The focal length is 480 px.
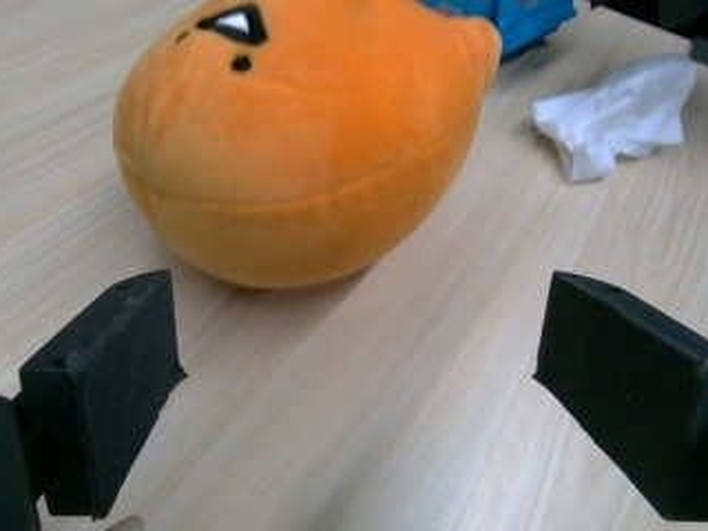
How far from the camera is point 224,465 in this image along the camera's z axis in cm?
16.3

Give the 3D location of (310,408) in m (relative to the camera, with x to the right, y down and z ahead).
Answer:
(-0.017, 0.054, 0.181)

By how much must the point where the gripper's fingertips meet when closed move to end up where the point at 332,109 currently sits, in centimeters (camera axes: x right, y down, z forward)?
(-0.7, -5.2, 2.3)

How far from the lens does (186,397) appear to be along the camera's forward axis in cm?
17.4

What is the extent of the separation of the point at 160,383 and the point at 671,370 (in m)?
0.081

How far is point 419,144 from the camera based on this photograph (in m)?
0.153

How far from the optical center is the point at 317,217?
145 mm

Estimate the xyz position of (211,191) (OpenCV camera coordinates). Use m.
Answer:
(-0.041, -0.021, 0.136)

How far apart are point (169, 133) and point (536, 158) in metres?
0.237

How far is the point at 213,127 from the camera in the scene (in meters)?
0.133

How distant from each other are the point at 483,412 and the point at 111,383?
158 mm

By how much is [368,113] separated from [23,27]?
0.957 feet

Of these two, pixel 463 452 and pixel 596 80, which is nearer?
pixel 463 452

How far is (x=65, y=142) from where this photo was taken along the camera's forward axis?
24.1 centimetres

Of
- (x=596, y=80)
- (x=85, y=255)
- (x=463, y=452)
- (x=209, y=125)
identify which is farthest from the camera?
(x=596, y=80)

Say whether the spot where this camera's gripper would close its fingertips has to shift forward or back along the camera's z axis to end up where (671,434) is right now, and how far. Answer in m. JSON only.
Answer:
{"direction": "back", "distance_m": 0.042}

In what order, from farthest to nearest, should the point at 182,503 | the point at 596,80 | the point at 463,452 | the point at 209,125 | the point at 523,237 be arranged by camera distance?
the point at 596,80 > the point at 523,237 > the point at 463,452 > the point at 182,503 > the point at 209,125

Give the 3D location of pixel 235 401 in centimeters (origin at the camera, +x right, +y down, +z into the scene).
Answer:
(-4.5, 5.1, 17.7)

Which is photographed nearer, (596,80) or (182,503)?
(182,503)

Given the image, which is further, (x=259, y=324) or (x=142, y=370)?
(x=259, y=324)

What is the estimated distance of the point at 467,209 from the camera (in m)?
0.263

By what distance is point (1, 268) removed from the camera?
0.191 m

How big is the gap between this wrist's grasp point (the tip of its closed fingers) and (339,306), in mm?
98

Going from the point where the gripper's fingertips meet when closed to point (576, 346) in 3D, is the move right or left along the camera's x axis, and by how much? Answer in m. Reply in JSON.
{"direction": "right", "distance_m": 0.039}

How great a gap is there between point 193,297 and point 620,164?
0.888ft

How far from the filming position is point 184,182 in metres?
0.136

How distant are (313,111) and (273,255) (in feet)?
0.150
